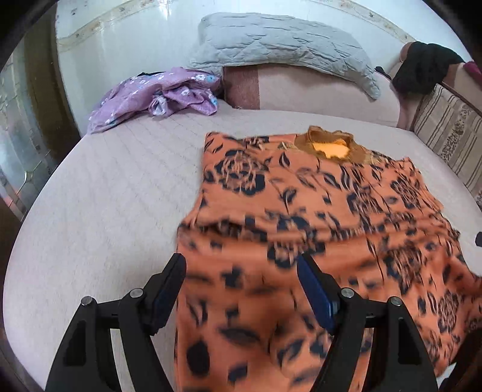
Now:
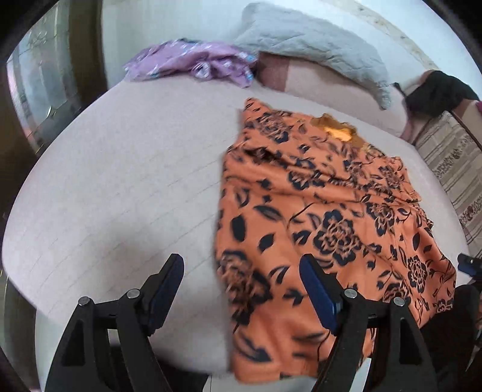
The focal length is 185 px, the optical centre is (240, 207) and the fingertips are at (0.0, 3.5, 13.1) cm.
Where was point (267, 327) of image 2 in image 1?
out of view
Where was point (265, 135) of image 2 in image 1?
[230, 189]
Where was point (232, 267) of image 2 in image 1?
out of view
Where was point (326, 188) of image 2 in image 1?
[328, 252]
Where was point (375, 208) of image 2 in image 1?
[397, 260]
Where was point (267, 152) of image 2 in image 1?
[231, 224]
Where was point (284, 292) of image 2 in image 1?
out of view
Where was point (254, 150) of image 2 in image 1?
[212, 224]
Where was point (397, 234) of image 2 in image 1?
[425, 279]
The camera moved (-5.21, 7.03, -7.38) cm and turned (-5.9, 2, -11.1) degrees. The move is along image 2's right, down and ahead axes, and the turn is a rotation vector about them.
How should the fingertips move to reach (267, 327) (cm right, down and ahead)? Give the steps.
Match in image 1: out of view, so can't triangulate
Depth ~ 13.3 cm
Right of the camera ~ 2.3 cm
Down from the camera ~ 10.4 cm
From the fingertips = (right, down, depth) - fingertips = (2.3, 10.4, 13.3) - (0.0, 3.5, 13.1) = (2.3, 6.9, 0.2) cm
Between the fingers? no
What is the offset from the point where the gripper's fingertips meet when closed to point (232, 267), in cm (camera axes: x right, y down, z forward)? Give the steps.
Match in image 1: out of view, so can't triangulate
Depth ~ 15.8 cm
Right of the camera ~ -0.7 cm
Down from the camera ~ 5.4 cm
From the fingertips = (right, down, depth) - fingertips = (-0.7, 5.4, 15.8) - (0.0, 3.5, 13.1) = (-0.7, 1.9, 2.7) cm
Between the fingers? no
